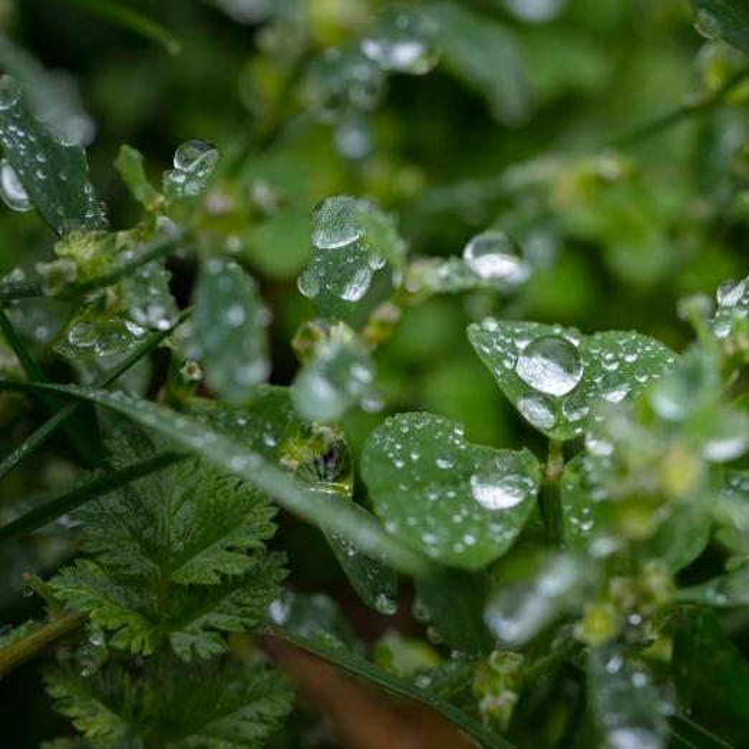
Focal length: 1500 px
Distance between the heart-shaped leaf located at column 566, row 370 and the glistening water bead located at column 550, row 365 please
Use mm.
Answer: 1
